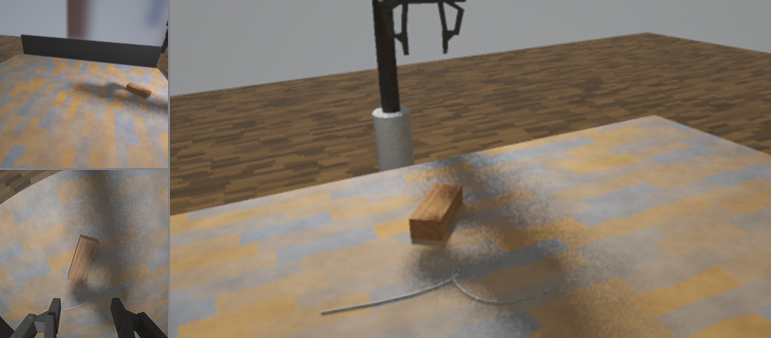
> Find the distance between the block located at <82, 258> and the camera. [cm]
Judging by eye, the block located at <82, 258> is 33.0 centimeters from the camera.
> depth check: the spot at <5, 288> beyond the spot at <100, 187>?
yes
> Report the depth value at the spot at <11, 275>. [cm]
From the lens, the spot at <11, 275> is about 37.8 centimeters away.
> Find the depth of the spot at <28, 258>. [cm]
The scene depth at the spot at <28, 258> is 35.7 centimeters.
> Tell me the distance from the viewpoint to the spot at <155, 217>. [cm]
The spot at <155, 217> is at a depth of 32.6 centimeters.
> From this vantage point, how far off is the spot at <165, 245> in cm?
The distance from the camera to the spot at <165, 245> is 35.9 centimeters.
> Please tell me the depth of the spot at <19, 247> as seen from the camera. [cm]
The spot at <19, 247> is at a depth of 34.3 centimeters.
